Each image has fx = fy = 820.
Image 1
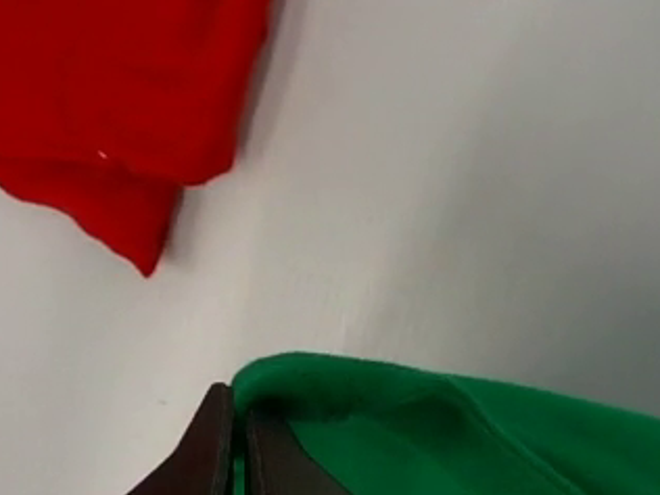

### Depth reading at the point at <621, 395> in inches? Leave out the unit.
12.6

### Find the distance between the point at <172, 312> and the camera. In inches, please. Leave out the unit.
15.8

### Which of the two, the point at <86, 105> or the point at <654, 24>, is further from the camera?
point at <86, 105>

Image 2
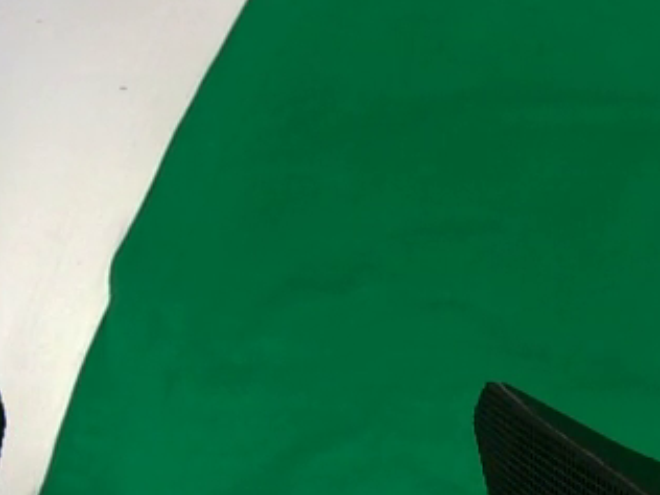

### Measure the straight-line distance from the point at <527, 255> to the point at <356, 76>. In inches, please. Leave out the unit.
4.1

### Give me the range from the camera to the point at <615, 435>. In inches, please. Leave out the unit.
13.3

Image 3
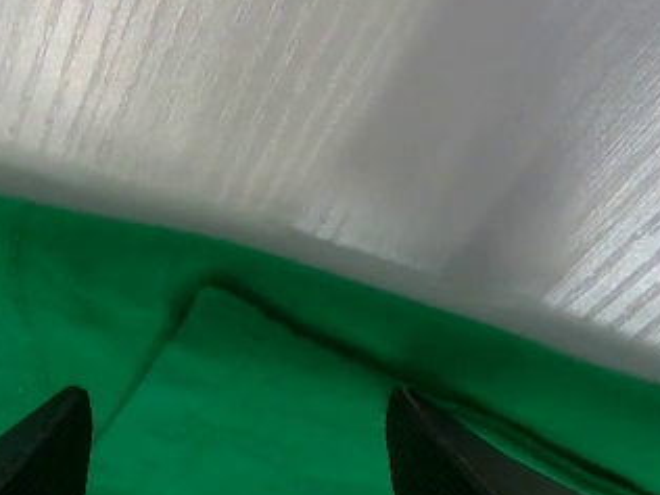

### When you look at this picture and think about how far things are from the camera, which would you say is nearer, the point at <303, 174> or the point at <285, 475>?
point at <303, 174>

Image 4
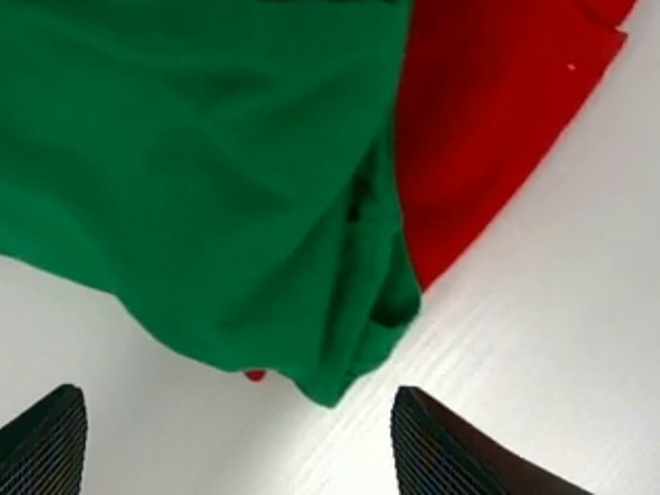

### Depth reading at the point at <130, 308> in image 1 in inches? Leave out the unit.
16.2

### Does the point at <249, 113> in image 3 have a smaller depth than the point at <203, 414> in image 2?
Yes

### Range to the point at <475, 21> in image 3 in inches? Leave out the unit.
5.1

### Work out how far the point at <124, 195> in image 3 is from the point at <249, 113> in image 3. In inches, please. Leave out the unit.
1.2

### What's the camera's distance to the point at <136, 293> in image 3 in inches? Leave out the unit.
6.2

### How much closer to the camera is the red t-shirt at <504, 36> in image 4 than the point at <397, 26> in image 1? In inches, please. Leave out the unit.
2.4

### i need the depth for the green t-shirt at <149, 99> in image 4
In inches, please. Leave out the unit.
11.3

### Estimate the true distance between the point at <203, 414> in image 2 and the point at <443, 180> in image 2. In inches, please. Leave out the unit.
5.8

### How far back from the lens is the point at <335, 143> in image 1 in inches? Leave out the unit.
14.3

